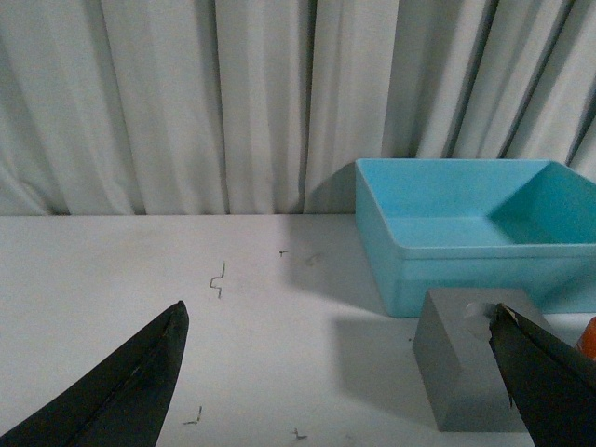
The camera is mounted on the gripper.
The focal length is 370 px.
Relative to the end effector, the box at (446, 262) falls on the right.
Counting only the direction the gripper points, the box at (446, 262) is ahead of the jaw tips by 23 centimetres.
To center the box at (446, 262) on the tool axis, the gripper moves 14 centimetres to the right and 15 centimetres down.
